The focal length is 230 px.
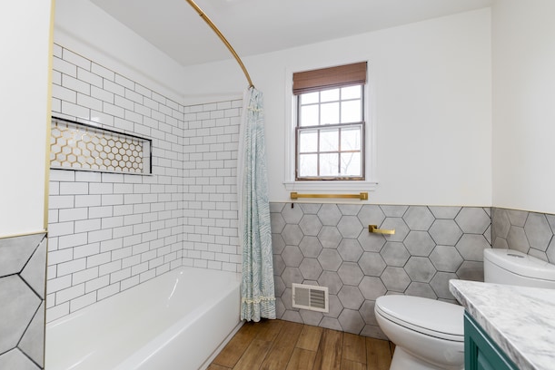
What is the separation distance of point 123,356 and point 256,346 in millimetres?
889

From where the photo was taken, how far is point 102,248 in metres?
1.66

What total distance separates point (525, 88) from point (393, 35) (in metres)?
0.96

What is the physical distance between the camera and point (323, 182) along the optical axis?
1.98m

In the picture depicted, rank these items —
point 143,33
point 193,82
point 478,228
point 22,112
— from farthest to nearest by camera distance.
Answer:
point 193,82 > point 143,33 > point 478,228 > point 22,112

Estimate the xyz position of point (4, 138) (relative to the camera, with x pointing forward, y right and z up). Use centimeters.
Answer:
(66, -78, 13)

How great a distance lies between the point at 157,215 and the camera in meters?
2.11

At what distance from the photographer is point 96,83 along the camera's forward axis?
163cm

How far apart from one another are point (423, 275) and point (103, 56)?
2.86 meters

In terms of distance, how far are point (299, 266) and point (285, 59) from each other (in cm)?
187

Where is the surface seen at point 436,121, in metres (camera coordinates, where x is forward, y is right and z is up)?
(1.73, 1.19, 0.47)

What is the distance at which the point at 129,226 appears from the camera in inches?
73.2

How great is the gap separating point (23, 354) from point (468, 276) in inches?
91.0

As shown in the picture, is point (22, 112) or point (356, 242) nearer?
point (22, 112)

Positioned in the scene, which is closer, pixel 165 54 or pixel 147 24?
pixel 147 24

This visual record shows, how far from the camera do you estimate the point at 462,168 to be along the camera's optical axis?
1.67 meters

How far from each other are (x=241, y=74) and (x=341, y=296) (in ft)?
7.29

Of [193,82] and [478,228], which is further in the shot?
[193,82]

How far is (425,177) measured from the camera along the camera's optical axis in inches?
68.8

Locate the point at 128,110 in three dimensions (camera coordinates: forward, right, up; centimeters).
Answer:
(186, -119, 60)

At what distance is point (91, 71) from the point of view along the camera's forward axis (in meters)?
1.60

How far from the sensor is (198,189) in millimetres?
2370

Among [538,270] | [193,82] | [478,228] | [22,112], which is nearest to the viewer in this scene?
[22,112]
